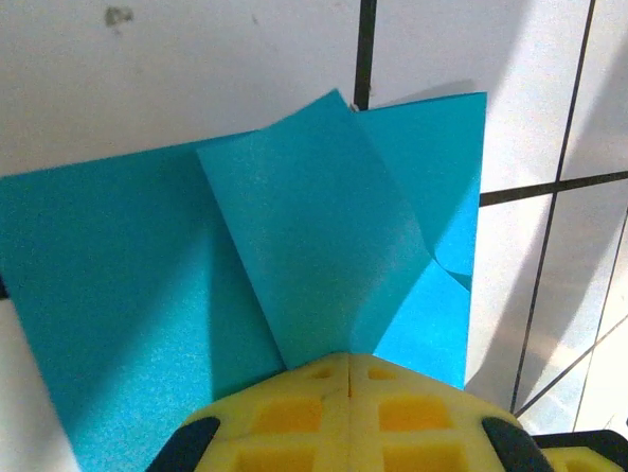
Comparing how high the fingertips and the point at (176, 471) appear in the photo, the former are higher.
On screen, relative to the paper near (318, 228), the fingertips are lower.
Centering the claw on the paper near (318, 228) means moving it 5 millimetres left and 36 millimetres up.
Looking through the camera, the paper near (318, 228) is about 79 millimetres away.
